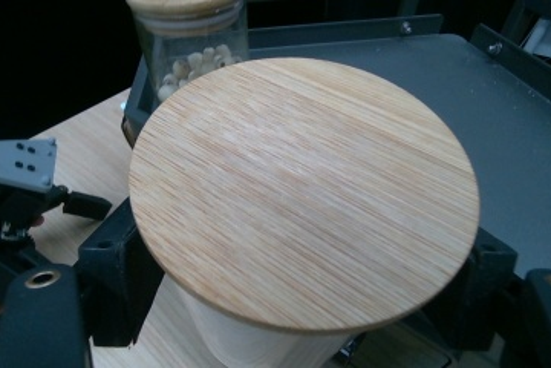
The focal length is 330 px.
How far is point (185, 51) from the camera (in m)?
0.180
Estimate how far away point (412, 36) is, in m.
0.322
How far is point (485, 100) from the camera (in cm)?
24.3
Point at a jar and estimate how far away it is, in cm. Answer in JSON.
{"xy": [192, 31], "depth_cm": 17.1}
